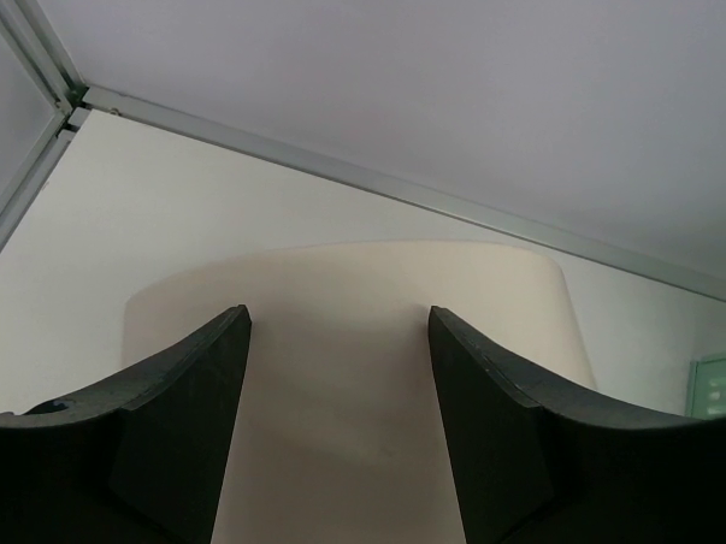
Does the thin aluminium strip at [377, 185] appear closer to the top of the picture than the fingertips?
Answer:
yes
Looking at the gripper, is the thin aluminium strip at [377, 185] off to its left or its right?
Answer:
right
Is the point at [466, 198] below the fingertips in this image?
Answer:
no
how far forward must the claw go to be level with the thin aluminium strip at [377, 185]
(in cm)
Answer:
26.8
